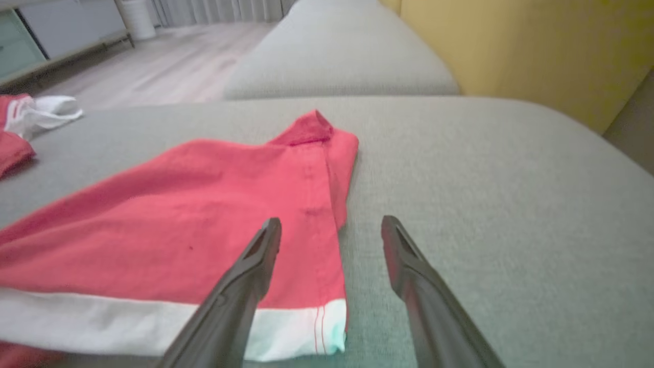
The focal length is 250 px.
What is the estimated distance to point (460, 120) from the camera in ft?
1.05

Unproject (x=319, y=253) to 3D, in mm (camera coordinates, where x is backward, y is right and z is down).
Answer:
(-164, -5, 32)

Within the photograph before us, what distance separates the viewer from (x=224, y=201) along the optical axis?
0.19m

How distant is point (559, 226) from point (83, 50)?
2.98 metres

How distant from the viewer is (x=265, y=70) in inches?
22.49

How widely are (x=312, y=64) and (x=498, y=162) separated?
471 mm

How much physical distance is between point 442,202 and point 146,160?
29.9 cm

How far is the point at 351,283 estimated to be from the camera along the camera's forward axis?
168 millimetres

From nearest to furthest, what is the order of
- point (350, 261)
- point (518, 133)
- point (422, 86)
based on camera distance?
point (350, 261) → point (518, 133) → point (422, 86)

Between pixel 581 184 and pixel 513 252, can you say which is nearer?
pixel 513 252

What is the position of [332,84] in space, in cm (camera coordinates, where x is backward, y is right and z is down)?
(-53.6, 1.0, -25.6)

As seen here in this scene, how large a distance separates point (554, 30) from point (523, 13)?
59 mm

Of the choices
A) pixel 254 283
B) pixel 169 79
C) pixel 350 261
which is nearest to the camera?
pixel 254 283

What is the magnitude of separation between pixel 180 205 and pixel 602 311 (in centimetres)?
28.9

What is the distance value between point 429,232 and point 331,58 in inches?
21.28

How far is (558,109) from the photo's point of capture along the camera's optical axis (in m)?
0.48

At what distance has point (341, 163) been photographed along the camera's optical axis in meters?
0.23

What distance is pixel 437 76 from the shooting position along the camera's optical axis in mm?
544

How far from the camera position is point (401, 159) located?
256mm

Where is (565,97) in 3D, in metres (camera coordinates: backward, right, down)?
(-0.470, 0.464, -0.209)

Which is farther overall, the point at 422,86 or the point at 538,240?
the point at 422,86

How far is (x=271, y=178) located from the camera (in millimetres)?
198

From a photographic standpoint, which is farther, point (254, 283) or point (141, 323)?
point (141, 323)
